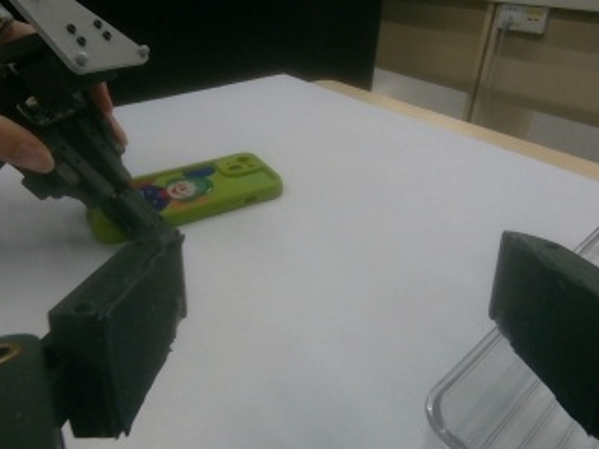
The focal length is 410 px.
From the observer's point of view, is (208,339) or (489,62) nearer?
(208,339)

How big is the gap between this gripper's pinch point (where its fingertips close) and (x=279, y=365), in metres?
0.115

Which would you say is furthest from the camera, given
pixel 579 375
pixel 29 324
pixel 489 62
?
pixel 489 62

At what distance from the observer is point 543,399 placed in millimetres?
189

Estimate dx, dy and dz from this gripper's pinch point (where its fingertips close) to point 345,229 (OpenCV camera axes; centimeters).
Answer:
(2.5, -0.5, 19.5)

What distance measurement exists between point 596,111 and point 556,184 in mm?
1373

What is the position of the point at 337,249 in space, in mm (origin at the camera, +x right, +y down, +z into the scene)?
(27, 18, 285)

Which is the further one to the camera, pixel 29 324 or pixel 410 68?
pixel 410 68

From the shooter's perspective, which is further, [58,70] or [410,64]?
[410,64]

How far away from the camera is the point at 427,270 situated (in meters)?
0.268

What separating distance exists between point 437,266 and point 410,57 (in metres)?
1.871

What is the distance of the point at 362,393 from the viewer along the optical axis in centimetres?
19.3

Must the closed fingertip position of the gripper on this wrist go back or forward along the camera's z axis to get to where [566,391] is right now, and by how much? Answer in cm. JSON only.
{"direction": "back", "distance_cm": 3.9}

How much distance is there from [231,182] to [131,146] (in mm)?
155

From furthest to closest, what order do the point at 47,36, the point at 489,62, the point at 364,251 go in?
the point at 489,62, the point at 364,251, the point at 47,36

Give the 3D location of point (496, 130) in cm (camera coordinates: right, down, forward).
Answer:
(84.5, -40.5, 172.7)

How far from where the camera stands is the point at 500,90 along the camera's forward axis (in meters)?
1.644

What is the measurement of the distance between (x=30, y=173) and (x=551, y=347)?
10.27 inches

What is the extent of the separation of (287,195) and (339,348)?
0.163 meters

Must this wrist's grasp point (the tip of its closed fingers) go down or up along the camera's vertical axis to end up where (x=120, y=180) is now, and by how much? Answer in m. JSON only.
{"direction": "up", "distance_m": 0.037}

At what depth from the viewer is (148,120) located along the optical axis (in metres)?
0.489

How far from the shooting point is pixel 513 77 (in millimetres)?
1579

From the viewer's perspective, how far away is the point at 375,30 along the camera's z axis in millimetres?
1422

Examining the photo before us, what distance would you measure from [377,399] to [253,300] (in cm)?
9.2

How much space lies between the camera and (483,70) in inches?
65.18

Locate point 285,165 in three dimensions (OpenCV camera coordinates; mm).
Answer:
(-13, -57, 394)

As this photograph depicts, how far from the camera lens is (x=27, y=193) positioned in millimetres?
346
